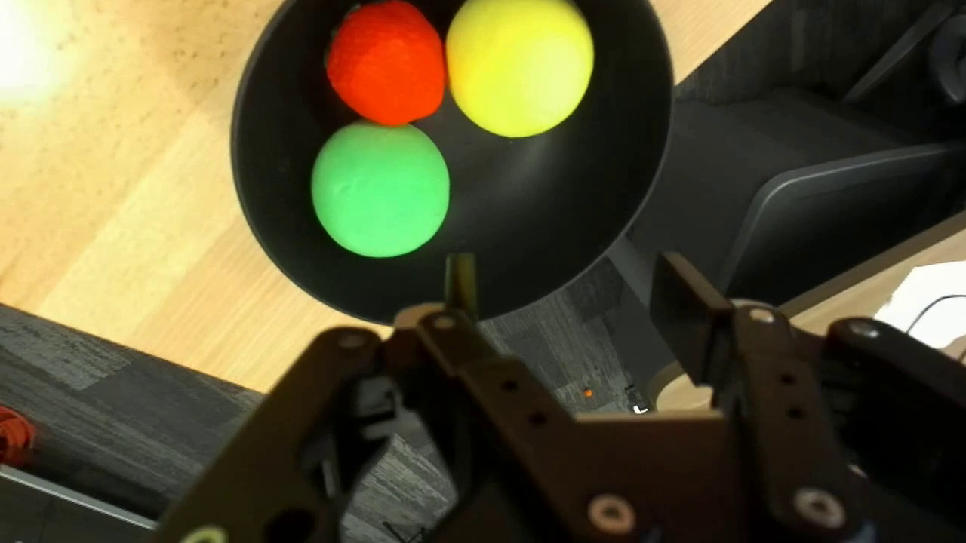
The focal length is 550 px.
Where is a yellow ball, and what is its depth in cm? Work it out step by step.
Location: (518, 40)
Edges: (448, 68), (592, 68)
Apparent size = 592 - 448 = 144 px
True size ≈ 5.2 cm
Depth = focal length × true size / apparent size = 550 × 5.2 / 144 = 19.9 cm
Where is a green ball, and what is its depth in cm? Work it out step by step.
Location: (380, 174)
Edges: (312, 184), (448, 196)
Apparent size = √((448 - 312)² + (196 - 184)²) = 137 px
True size ≈ 5.5 cm
Depth = focal length × true size / apparent size = 550 × 5.5 / 137 = 22.1 cm
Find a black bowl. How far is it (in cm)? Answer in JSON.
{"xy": [548, 191], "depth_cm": 27.6}
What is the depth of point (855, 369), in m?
0.11
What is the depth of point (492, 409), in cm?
8.6
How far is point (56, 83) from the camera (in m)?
0.21
